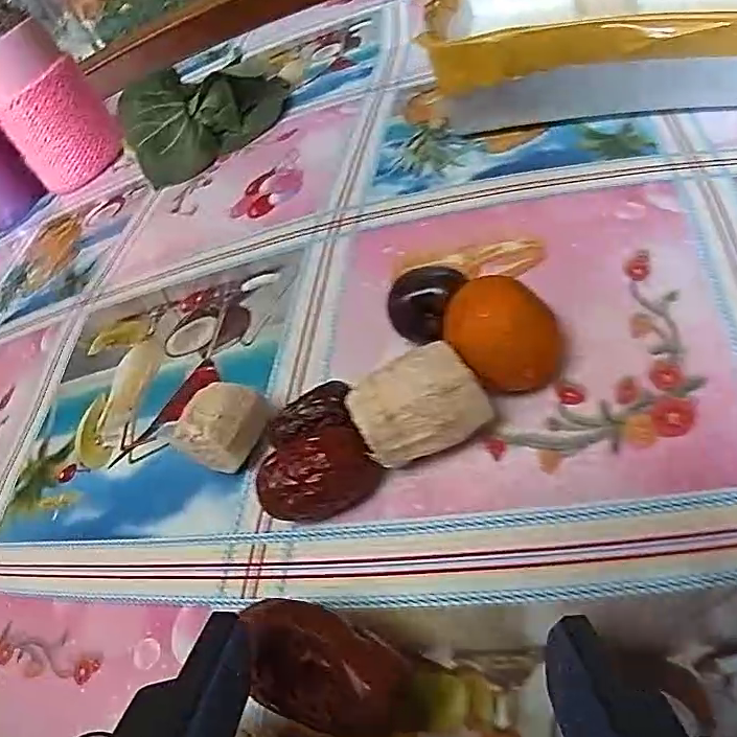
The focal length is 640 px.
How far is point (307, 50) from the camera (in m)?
0.415
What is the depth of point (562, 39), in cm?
20.8
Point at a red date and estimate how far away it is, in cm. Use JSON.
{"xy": [327, 684], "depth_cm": 12.3}
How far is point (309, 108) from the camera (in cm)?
35.2
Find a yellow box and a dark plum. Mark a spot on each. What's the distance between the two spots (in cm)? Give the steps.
Yellow box: pixel (719, 41), depth ≈ 19.1 cm
Dark plum: pixel (421, 302), depth ≈ 18.4 cm
Difference across the image ≈ 17.1 cm
Depth difference = 19.1 − 18.4 = 0.7 cm
Total distance = √(difference across the image² + depth difference²) = √(17.1² + 0.7²) = 17.1 cm
